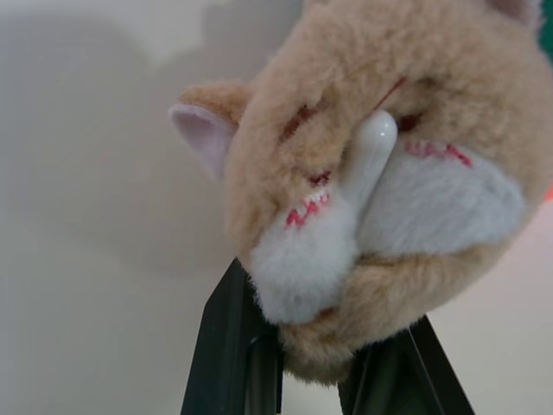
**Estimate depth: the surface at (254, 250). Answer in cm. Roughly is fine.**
roughly 6 cm

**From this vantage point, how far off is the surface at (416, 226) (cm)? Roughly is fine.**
roughly 6 cm

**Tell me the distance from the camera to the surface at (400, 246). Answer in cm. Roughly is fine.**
roughly 6 cm

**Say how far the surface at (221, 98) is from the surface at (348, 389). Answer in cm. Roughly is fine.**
roughly 7 cm

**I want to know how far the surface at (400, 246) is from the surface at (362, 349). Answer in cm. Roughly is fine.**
roughly 2 cm

